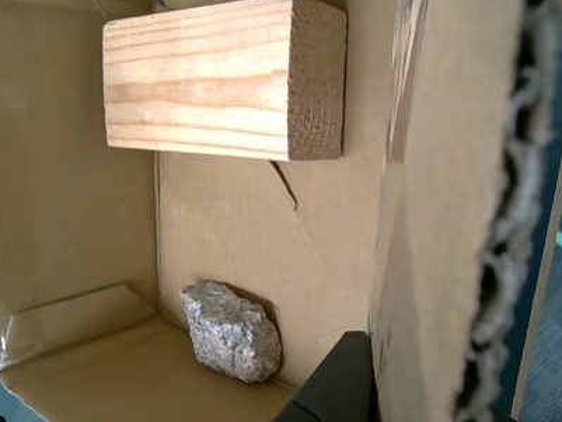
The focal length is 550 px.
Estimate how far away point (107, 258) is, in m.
0.309
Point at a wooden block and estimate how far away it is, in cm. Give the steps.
Location: (238, 77)
Edges: (224, 4), (224, 154)
Apparent size = 154 - 4 = 150 px
Physical size ≈ 5.7 cm
Distance = focal length * physical size / apparent size = 550 * 5.7 / 150 = 20.9 cm
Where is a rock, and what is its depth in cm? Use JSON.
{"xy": [236, 341], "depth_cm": 28.2}
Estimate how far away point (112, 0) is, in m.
0.268
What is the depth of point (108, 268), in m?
0.311
